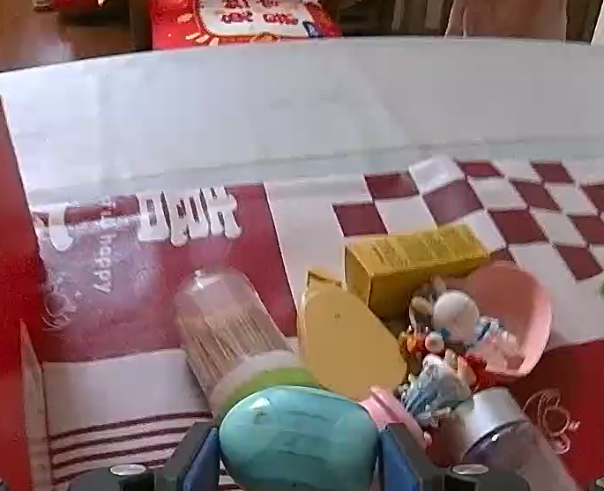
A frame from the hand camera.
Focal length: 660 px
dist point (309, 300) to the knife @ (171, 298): No knife in view
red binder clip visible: 0
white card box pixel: Can't see any white card box
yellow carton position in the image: (414, 257)
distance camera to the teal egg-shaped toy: 14.5 centimetres
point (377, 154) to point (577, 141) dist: 17.4 centimetres
